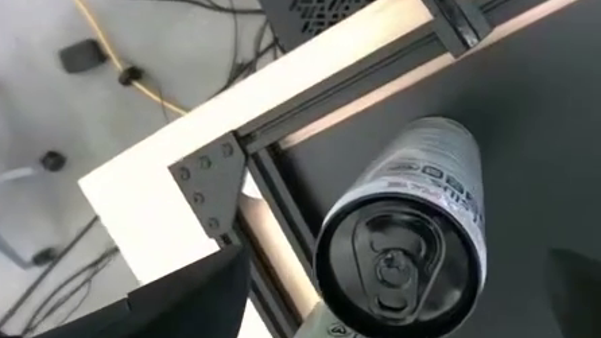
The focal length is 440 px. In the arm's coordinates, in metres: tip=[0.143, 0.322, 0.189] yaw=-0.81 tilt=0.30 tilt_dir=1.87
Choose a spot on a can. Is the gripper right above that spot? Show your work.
Can: pixel (399, 253)
Going straight down, the gripper lands at: (418, 234)
Error right in the image ≈ -0.006 m
Error up in the image ≈ -0.007 m
Image right, in the arm's axes = (cos(yaw), sin(yaw)) = (cos(-0.81), sin(-0.81)) = (0.689, -0.724)
Image up, in the arm's axes = (-sin(yaw), cos(yaw)) = (0.724, 0.689)
Move = error right · image right + error up · image up = -0.006 · (0.689, -0.724) + (-0.007) · (0.724, 0.689) = (-0.009, 0.000) m
Goal = tip + move = (0.143, 0.322) + (-0.009, 0.000) = (0.134, 0.322) m
Distance to move = √((-0.009)² + 0.000²) = 0.009 m
Lined up (within 0.02 m)? 0.009 < 0.02, so yes
